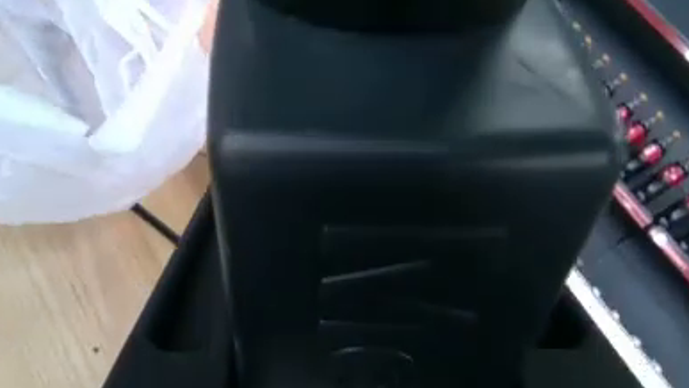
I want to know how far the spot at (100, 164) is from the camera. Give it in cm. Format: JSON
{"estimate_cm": 24}
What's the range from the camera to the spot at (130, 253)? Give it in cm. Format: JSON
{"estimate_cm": 31}
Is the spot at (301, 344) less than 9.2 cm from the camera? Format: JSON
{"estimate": true}
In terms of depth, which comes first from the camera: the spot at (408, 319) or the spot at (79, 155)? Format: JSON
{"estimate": "spot at (408, 319)"}
